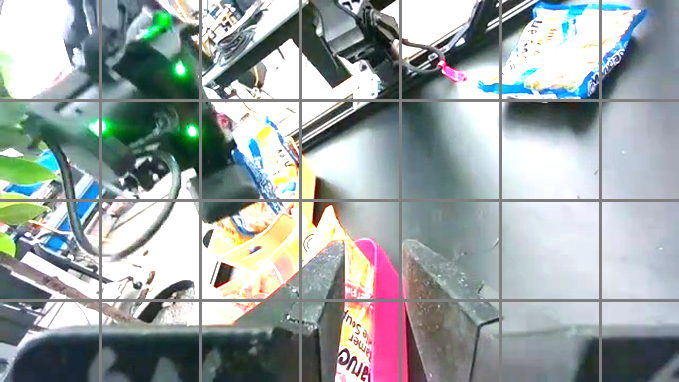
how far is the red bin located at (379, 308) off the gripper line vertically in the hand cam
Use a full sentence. The vertical component of the red bin located at (379, 308)'s offset from the gripper axis, in the wrist image, is 13.1 centimetres down.
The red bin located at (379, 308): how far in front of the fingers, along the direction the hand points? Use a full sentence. The forward offset of the red bin located at (379, 308) from the gripper's fingertips along the gripper's axis is 14.0 centimetres.
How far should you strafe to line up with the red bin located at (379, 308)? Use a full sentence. The horizontal offset in the image from the tool tip to the red bin located at (379, 308) is 2.0 centimetres right.
